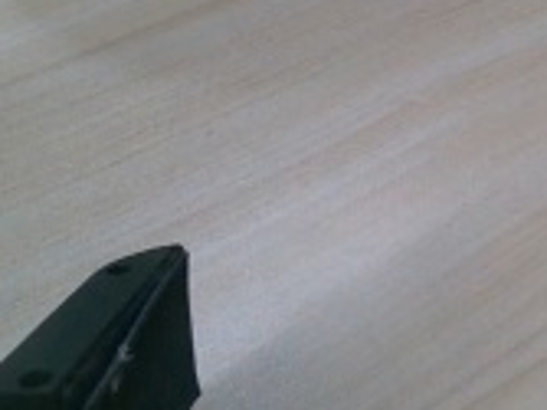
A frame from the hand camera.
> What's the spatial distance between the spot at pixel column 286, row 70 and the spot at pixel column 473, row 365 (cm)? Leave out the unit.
8.0
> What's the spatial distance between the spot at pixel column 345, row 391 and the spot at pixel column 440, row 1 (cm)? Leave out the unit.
10.9
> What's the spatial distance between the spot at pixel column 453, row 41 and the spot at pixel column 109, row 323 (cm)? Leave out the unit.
13.2
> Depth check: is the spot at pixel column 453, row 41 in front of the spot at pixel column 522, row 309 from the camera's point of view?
no
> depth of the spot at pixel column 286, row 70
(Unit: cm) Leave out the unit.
16.9
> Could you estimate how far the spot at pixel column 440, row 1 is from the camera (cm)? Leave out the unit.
18.7
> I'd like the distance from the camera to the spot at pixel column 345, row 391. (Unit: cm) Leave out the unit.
13.3
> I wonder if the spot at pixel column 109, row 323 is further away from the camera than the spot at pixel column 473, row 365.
no
